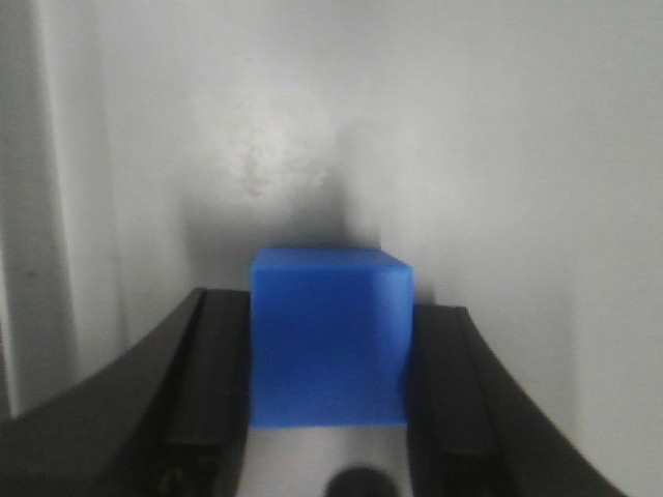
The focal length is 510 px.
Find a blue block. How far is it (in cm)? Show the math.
Location: (329, 308)
Endpoints: (252, 337), (411, 339)
Size in the image = √((411 − 252)² + (339 − 337)²) = 159 px
Real size ≈ 3.2 cm
Distance = focal length × real size / size in the image = 510 × 3.2 / 159 = 10.3 cm
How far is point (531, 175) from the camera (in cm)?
15.2
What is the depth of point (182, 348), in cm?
9.1
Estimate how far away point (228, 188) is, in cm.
14.1
